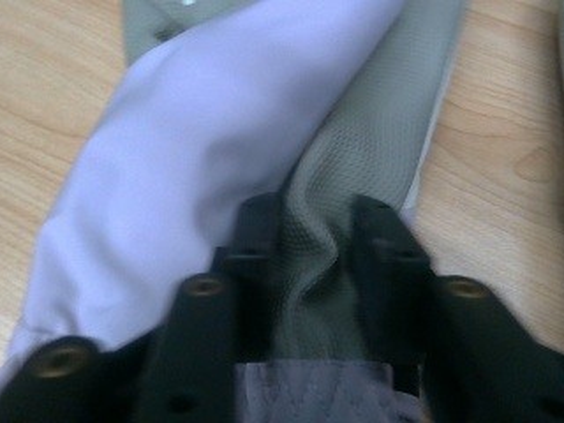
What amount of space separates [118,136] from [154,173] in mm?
13

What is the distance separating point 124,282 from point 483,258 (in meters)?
0.10

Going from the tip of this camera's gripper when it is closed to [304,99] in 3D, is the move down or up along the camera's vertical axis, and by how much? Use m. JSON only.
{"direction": "up", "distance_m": 0.033}

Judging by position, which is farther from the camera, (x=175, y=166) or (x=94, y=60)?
(x=94, y=60)

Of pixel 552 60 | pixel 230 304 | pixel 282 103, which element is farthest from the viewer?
pixel 552 60

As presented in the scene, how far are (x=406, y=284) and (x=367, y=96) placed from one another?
0.187 feet

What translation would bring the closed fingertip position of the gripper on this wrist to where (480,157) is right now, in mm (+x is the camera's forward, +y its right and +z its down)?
(18, 61, -25)

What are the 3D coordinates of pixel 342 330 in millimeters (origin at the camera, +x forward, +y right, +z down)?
(91, 14, 28)

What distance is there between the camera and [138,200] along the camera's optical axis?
0.08m

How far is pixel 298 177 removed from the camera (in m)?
0.10

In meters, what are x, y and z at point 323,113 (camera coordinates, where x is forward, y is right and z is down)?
(0.098, 0.011, -0.025)

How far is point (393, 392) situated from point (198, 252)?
54 mm

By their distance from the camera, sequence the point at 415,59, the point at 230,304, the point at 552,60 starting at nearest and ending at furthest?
the point at 230,304
the point at 415,59
the point at 552,60

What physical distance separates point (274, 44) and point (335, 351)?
72 millimetres

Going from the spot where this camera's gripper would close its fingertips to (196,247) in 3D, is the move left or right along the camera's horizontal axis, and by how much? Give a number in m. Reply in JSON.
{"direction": "left", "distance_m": 0.025}

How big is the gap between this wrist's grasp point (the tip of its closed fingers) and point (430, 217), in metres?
0.04

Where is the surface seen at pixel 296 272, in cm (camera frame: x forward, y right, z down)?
(9.6, 0.4, 1.5)

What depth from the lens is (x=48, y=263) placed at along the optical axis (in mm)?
82

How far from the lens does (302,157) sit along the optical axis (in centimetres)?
9.9

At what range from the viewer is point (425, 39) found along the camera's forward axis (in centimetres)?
11.7

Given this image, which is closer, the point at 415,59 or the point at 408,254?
the point at 408,254

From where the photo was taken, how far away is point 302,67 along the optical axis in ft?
0.29

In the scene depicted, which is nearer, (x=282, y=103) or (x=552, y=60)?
(x=282, y=103)

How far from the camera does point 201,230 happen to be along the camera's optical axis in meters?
0.08

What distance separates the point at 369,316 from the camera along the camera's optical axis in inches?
3.09

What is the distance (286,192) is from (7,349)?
0.09 m

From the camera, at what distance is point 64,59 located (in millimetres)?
145
